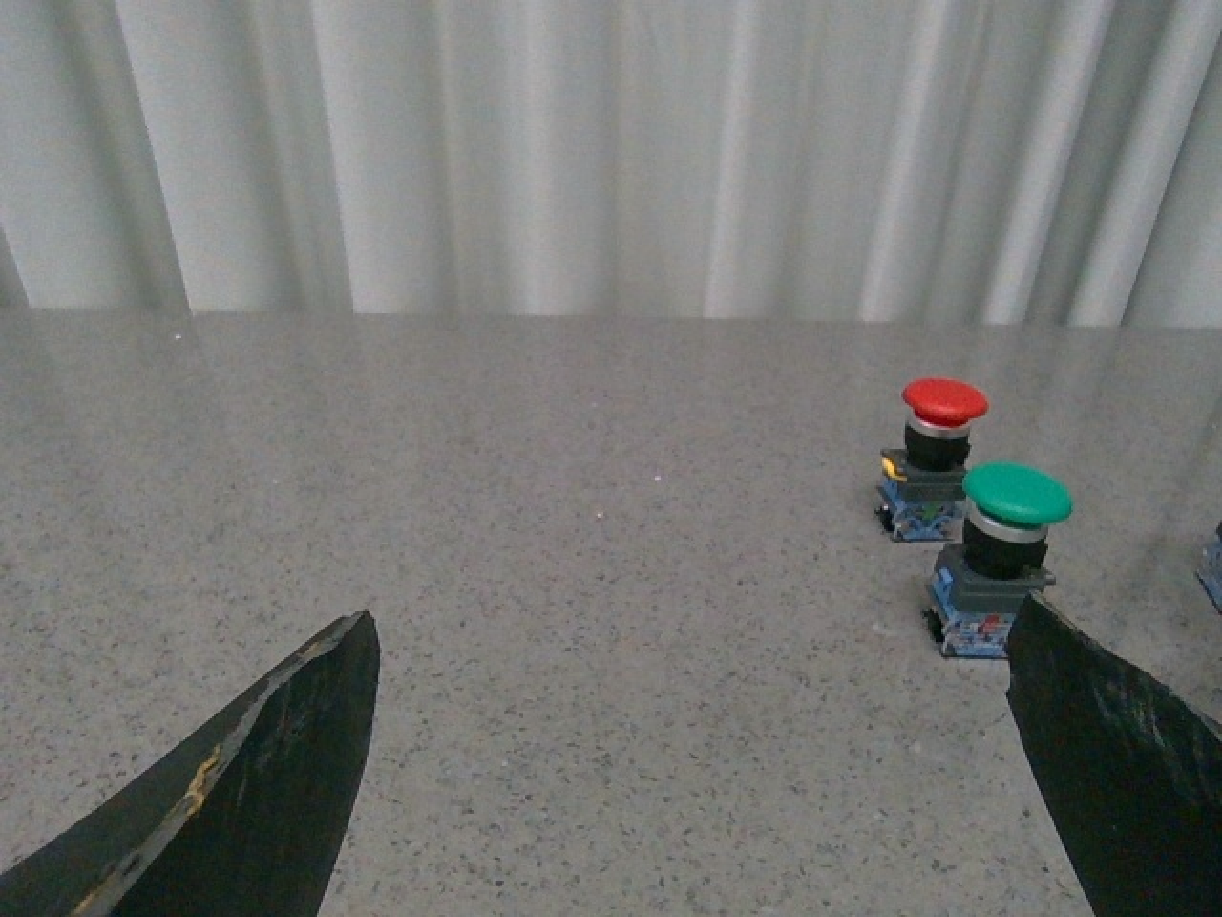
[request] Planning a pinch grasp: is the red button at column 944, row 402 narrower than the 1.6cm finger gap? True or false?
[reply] False.
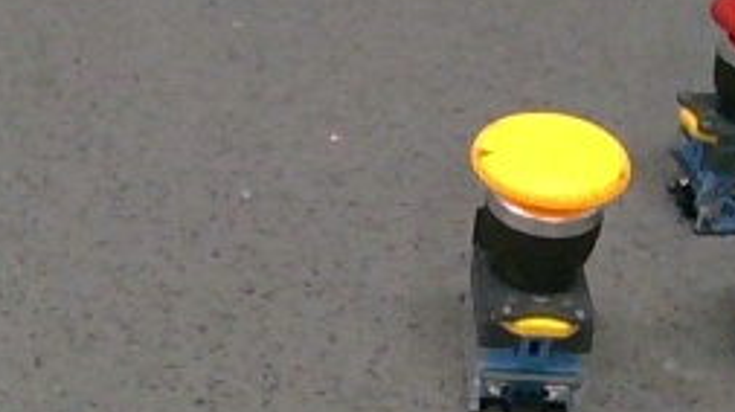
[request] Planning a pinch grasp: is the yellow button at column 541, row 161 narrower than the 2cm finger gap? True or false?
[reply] False.
